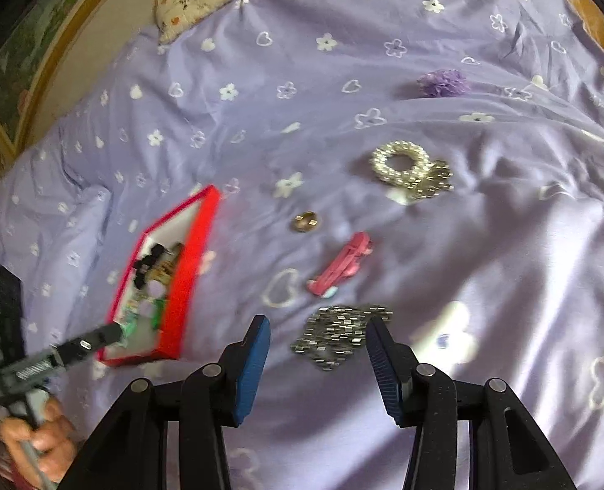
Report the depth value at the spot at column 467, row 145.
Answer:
19.7 centimetres
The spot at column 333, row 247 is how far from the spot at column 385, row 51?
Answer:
44.0 centimetres
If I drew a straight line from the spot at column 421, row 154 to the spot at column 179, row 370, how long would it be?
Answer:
29.3 centimetres
